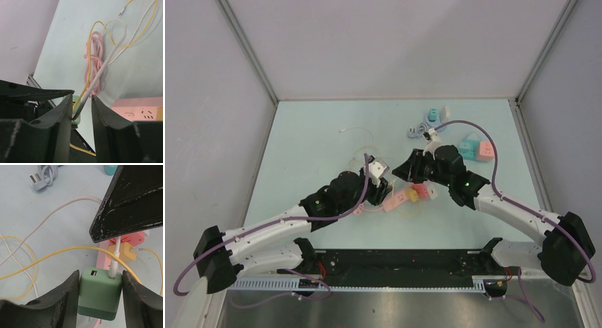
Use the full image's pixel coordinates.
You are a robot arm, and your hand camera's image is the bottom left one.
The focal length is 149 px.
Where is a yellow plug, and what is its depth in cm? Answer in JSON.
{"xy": [123, 251], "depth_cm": 27.2}
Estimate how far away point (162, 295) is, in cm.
31.4
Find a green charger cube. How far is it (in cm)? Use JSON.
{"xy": [99, 294], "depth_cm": 13.3}
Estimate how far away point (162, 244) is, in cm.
35.7
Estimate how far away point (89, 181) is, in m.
0.427
